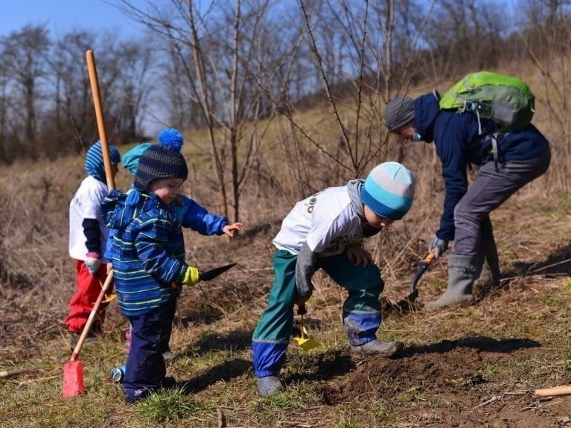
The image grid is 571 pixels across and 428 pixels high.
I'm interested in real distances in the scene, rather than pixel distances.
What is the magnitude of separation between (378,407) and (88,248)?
2.79 meters

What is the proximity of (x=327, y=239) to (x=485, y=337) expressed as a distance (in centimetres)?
154

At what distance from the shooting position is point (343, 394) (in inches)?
139

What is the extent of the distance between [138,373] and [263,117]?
260 inches

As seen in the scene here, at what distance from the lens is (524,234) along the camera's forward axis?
7.37 meters

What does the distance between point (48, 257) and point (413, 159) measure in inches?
249

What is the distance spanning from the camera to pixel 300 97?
8.55 metres

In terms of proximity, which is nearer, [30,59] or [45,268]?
[45,268]

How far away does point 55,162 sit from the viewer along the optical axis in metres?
14.9

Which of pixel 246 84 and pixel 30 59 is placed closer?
pixel 246 84

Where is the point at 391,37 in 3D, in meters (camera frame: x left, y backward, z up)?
(-1.02, -6.39, 1.68)

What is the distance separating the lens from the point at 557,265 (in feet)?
19.0

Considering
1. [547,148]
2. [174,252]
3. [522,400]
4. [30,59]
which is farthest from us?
[30,59]

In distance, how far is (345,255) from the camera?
12.5ft

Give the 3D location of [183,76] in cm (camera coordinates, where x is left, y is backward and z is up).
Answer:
(147, -955, 198)

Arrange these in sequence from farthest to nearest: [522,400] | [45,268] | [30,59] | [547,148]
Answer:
1. [30,59]
2. [45,268]
3. [547,148]
4. [522,400]

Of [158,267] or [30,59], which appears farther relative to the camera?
[30,59]

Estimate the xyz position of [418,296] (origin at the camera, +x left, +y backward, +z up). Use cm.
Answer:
(-105, -533, -66)

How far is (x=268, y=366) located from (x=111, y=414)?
96 cm

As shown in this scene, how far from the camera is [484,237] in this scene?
5.24 meters

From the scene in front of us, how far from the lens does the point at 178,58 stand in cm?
919

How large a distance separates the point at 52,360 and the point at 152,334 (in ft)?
5.65

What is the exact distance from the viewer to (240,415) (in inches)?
136
